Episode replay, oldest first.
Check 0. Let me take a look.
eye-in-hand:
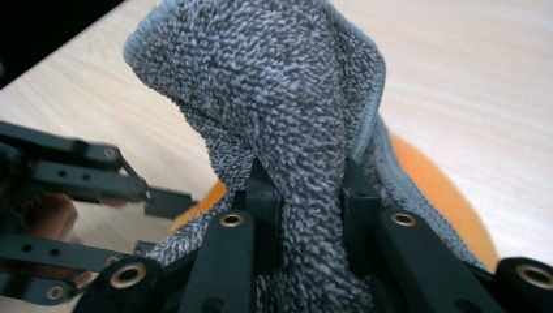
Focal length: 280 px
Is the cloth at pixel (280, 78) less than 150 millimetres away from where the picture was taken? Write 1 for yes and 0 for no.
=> 1
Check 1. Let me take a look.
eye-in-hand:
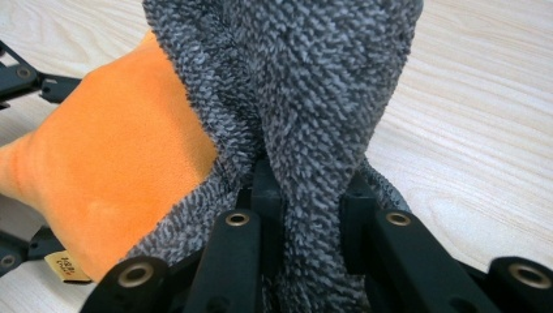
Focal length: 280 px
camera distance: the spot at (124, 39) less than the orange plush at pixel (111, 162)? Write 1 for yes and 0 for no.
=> 0
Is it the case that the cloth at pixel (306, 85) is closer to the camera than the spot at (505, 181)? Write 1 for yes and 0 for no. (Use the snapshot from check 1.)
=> 1
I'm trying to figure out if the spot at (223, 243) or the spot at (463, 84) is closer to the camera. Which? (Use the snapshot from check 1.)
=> Looks like the spot at (223, 243).
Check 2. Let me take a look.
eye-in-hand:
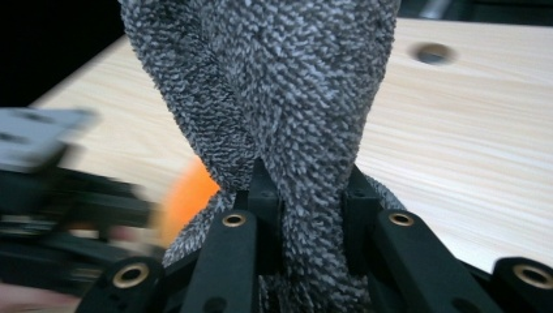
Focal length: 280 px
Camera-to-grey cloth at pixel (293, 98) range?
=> I'd say 71 millimetres.
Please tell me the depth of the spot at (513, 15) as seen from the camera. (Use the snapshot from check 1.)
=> The depth is 240 millimetres.
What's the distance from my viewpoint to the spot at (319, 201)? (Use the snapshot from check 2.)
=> Maybe 75 millimetres.
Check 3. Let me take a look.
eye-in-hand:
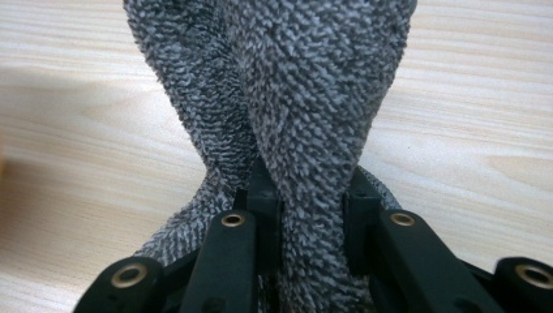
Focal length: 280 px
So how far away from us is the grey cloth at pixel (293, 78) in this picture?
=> Roughly 67 millimetres.
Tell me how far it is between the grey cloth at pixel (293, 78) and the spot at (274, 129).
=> About 14 millimetres, straight-line.
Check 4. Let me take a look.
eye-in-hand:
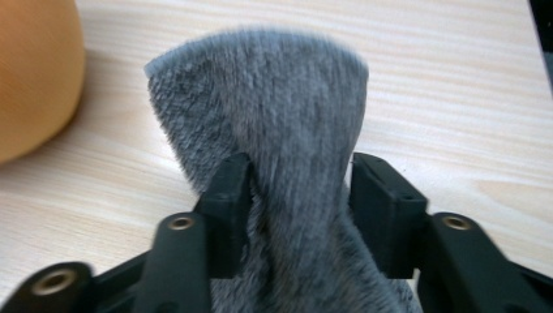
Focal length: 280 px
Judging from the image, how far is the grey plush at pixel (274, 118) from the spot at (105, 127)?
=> That's roughly 125 millimetres.
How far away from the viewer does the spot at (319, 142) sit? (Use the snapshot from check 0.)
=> The spot at (319, 142) sits about 80 millimetres away.
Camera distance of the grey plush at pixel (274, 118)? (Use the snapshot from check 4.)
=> Roughly 109 millimetres from the viewpoint.
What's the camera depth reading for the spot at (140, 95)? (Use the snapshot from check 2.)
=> That's 430 millimetres.
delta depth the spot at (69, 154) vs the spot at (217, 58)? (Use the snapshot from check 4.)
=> The spot at (69, 154) is 57 millimetres farther back.
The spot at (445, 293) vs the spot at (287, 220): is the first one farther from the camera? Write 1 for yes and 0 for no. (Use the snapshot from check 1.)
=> 0
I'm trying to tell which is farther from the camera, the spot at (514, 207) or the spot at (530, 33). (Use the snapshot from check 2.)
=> The spot at (530, 33), by depth.
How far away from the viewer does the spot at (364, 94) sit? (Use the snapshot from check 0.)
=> 115 millimetres or so.
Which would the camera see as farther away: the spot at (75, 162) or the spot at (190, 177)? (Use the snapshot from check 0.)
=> The spot at (190, 177), I'd say.
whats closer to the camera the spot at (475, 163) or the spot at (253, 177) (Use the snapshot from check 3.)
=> the spot at (253, 177)
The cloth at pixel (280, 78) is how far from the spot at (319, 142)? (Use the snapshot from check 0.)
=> Roughly 21 millimetres.
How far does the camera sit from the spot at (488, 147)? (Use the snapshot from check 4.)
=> Looks like 174 millimetres.
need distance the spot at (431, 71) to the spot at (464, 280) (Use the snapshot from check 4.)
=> ~188 millimetres
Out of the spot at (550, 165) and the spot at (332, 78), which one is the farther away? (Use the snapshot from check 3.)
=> It would be the spot at (550, 165).
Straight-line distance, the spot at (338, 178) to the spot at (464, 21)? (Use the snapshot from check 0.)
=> roughly 313 millimetres
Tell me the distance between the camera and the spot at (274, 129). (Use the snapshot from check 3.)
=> Roughly 73 millimetres.
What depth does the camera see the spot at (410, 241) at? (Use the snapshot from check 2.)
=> Around 63 millimetres.
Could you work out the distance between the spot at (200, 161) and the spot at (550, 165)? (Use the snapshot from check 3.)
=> My estimate is 191 millimetres.
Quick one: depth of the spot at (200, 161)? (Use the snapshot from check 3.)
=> The spot at (200, 161) sits about 163 millimetres away.
